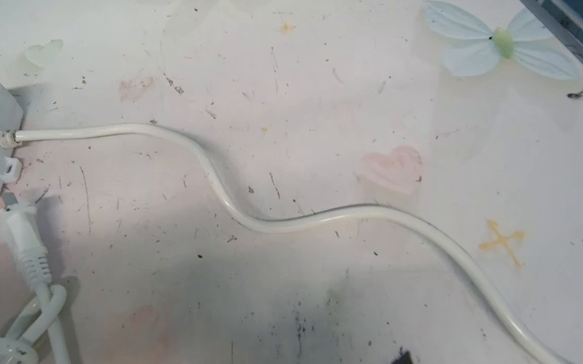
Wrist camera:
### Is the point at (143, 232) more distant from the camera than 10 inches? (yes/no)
No.

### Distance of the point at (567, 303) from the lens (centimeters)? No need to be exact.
19 centimeters.

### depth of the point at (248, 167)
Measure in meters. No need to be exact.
0.23 meters.

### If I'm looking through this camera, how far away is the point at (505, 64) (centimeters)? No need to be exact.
28 centimeters.

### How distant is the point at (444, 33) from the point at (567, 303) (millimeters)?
194 millimeters.

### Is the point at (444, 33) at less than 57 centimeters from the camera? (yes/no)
Yes.

